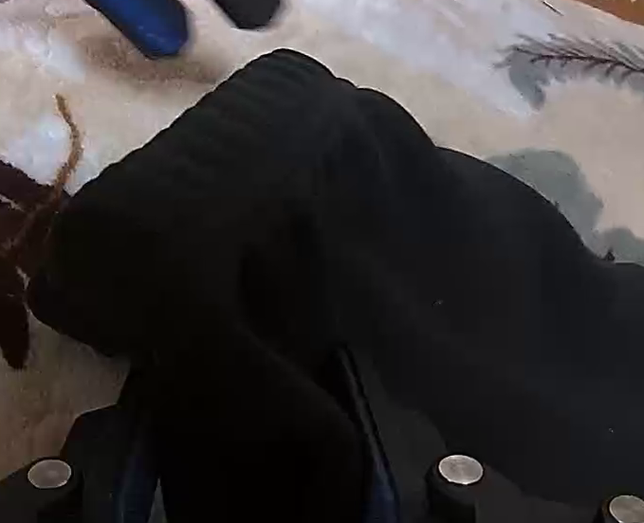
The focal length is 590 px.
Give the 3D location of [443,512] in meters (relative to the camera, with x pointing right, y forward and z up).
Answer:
(0.017, 0.074, -0.034)

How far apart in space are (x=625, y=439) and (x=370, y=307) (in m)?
0.071

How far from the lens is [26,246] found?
13.3 centimetres

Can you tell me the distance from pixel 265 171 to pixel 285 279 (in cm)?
2.4

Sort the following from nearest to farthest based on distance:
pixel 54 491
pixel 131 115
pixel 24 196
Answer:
pixel 54 491 → pixel 24 196 → pixel 131 115

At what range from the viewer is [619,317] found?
0.135 m

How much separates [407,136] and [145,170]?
6.3 centimetres

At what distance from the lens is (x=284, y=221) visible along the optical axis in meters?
0.105

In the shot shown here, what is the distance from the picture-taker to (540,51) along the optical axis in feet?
0.815

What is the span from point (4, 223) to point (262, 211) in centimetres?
7.7

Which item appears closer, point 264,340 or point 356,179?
point 264,340

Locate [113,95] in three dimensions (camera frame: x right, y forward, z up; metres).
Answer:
(-0.065, 0.169, 0.052)

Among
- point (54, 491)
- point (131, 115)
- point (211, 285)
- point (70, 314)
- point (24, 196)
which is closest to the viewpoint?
point (54, 491)

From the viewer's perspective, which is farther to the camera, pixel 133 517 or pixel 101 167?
pixel 101 167

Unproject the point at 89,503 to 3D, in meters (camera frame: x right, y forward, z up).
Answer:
(-0.031, 0.072, -0.035)

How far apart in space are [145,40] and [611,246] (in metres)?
0.162

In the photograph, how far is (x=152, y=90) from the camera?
0.174 metres

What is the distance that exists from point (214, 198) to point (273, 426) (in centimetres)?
4.1

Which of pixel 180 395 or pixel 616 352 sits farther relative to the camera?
pixel 616 352

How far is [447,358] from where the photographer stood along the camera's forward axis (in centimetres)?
11.6

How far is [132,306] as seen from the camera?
9.5cm

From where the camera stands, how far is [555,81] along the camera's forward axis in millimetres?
236

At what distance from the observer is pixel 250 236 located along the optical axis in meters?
0.099
